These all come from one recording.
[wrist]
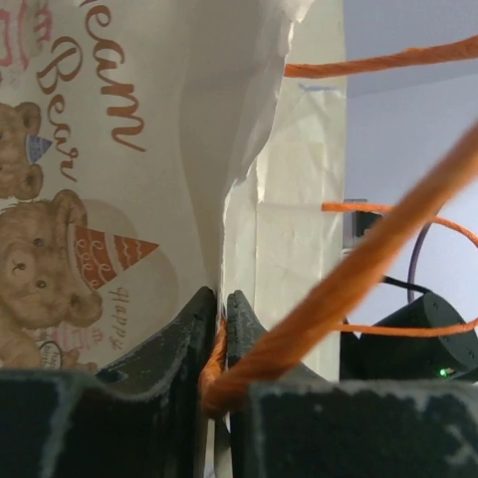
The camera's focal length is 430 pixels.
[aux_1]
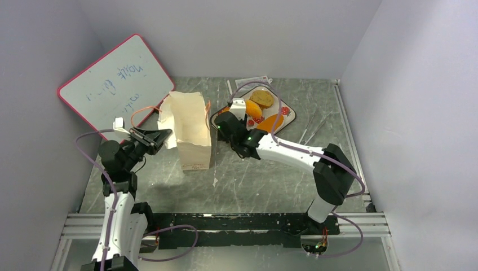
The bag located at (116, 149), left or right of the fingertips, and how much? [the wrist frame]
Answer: Left 4.9 cm.
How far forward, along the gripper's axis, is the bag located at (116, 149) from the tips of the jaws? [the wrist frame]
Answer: 7.1 cm.
